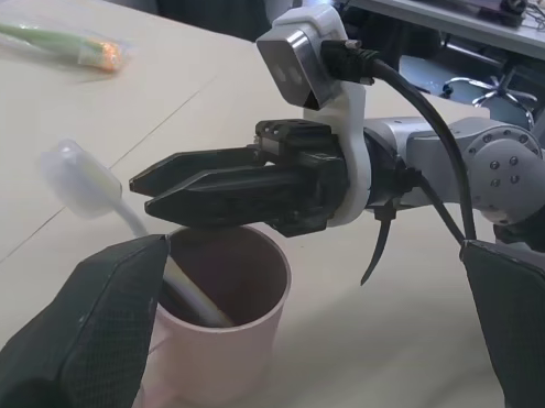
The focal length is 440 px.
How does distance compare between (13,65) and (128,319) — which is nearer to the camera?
(128,319)

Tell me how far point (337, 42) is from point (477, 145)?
0.114 meters

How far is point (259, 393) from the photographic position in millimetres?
281

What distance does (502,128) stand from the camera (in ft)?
0.841

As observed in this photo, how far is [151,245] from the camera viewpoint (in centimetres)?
9.2

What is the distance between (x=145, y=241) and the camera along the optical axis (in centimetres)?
9.3

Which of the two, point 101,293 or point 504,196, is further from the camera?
point 504,196

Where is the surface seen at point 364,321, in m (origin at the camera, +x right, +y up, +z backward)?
(0.073, -0.093, -0.335)

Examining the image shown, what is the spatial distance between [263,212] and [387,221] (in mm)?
103

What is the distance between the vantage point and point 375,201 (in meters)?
0.254

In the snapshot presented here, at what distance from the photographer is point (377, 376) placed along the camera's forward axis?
0.994 ft

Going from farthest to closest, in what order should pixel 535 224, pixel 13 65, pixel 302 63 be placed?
1. pixel 13 65
2. pixel 535 224
3. pixel 302 63

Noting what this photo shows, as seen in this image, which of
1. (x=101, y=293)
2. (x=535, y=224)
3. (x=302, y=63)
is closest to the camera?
(x=101, y=293)

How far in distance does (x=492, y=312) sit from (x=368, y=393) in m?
0.236

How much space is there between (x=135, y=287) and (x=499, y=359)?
0.072 meters

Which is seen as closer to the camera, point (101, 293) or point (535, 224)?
point (101, 293)

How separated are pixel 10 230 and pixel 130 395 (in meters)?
0.362

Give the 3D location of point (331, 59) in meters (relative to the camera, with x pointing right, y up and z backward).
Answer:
(0.027, 0.066, -0.200)

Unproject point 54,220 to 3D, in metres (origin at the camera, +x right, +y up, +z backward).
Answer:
(-0.194, -0.015, -0.391)

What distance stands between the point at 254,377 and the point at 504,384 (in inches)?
8.53

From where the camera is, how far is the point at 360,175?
227 mm

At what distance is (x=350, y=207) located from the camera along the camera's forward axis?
0.763ft

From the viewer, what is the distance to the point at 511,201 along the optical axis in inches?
10.61
